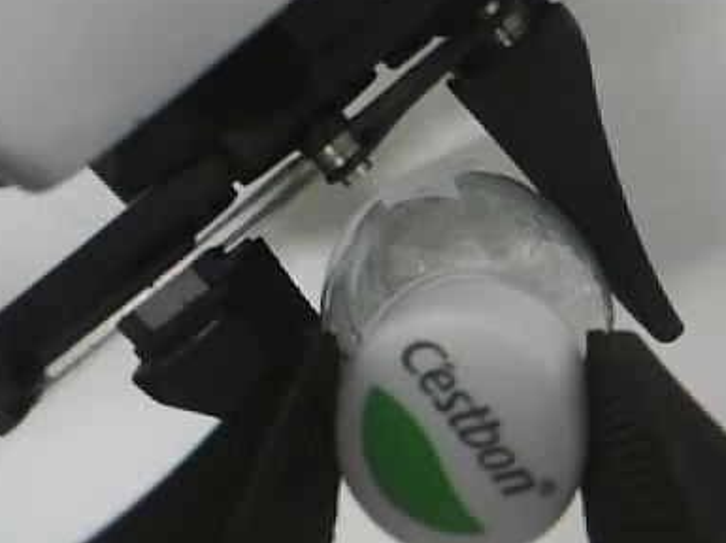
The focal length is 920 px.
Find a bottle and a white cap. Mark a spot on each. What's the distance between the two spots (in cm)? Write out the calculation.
Bottle: pixel (462, 293), depth ≈ 10.9 cm
White cap: pixel (462, 400), depth ≈ 10.5 cm
Gap in the image plane ≈ 1.2 cm
Depth gap = 10.9 - 10.5 = 0.4 cm
Distance = √(gap in the image plane² + depth gap²) = √(1.2² + 0.4²) = 1.3 cm
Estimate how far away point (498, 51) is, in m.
0.16
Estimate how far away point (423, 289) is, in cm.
11.2
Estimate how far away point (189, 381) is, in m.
0.17
